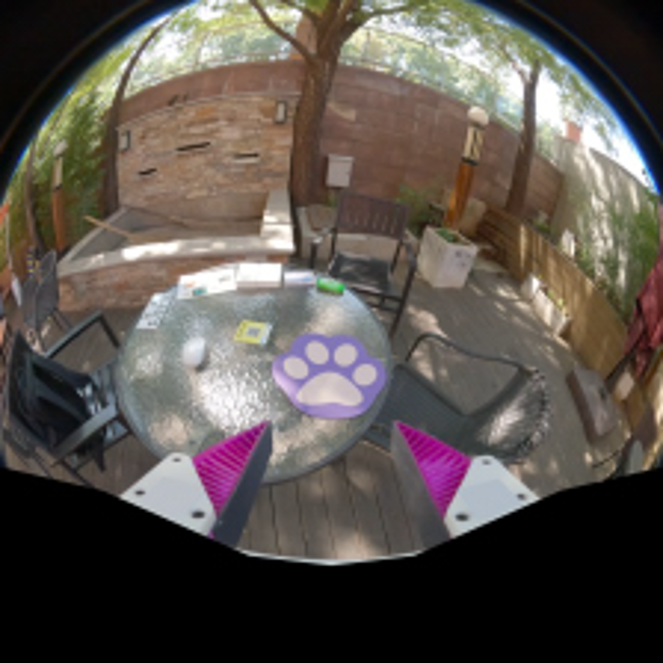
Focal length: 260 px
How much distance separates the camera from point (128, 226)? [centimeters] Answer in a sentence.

From the viewpoint of this photo, point (128, 226) is 263.4 cm away.

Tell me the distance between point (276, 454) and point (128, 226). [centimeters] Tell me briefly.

Straight-line distance, point (276, 454) to point (128, 226): 401.2 cm.

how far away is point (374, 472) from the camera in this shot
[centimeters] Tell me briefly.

The picture puts point (374, 472) at a depth of 110.8 cm.

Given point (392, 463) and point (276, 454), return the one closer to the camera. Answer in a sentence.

Between point (392, 463) and point (276, 454), the one more in the foreground is point (276, 454).

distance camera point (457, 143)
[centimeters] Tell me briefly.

The depth of point (457, 143) is 289.6 cm.

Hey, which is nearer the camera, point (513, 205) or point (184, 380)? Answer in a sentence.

For point (513, 205) versus point (184, 380), closer to the camera is point (184, 380).

